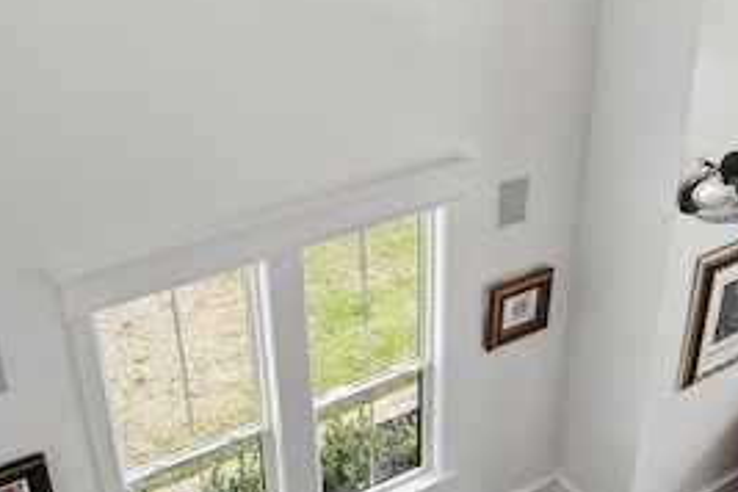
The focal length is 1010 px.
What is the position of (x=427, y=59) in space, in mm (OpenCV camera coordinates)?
(255, -807, 4319)

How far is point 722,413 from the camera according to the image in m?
5.78

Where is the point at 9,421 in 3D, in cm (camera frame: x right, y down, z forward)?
(-139, 68, 401)

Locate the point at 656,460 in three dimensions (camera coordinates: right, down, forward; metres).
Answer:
(1.60, 1.19, 5.57)

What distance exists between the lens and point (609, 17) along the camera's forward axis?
4.69 metres

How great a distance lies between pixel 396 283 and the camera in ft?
16.2

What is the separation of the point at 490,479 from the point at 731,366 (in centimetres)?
151

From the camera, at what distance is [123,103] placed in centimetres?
368

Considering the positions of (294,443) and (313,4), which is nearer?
(313,4)

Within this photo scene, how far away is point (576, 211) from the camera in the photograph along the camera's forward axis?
5.28m

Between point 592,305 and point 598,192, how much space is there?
0.67 meters

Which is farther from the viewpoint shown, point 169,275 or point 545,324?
point 545,324

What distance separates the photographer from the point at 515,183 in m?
4.93

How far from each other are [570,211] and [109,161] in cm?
253

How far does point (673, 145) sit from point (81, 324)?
268 centimetres

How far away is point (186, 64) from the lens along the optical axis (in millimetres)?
3744

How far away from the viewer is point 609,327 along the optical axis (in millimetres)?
5352

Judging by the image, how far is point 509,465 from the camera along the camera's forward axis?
591 cm

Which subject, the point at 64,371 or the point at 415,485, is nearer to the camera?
the point at 64,371

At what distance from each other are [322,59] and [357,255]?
41.0 inches

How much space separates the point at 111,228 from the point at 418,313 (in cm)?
177
